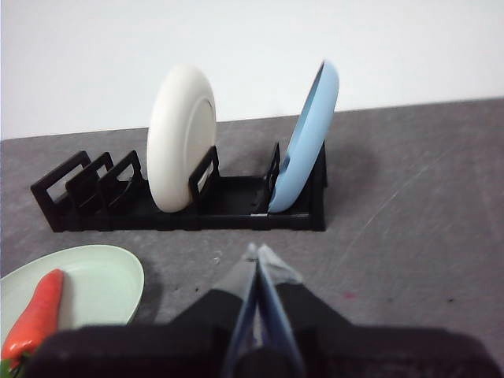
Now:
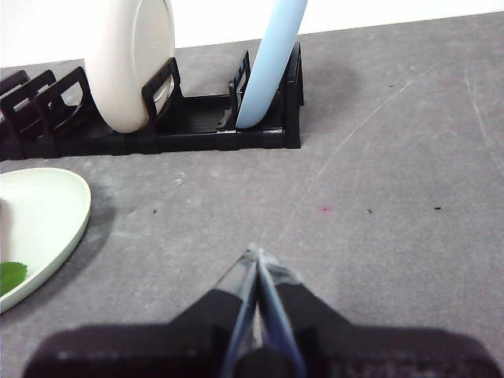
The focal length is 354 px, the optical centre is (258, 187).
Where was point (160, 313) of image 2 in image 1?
out of view
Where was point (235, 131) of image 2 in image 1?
[267, 215]
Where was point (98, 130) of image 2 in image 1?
[145, 204]
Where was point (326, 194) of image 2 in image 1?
[349, 280]
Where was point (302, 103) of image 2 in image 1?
[326, 185]
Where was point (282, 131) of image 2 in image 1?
[308, 215]
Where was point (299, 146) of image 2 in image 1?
[324, 229]
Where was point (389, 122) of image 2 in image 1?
[405, 209]
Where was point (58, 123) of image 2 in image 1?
[112, 199]
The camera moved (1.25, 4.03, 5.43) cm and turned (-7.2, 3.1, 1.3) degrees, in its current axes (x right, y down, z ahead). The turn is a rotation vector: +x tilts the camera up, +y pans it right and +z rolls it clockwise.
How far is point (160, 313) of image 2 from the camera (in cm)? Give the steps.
Same point in image 1: out of view, so can't triangulate
Depth: about 24.7 cm
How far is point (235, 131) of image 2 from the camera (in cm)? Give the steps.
Same point in image 1: (267, 215)
Lens distortion: small
Without the rotation = (267, 215) rotated by (7.2, -3.1, -1.3) degrees = (248, 170)
Parallax in y = 170 - 131 = 39 px
Pixels from centre = 170 - 187 = -17 px
Depth = (focal length * move down - pixels from centre * move ahead) / parallax = (354 * 4.03 - (-17) * 5.43) / 39 = (1426.62 - (-92.31)) / 39 = 1518.93 / 39 = 38.9 cm
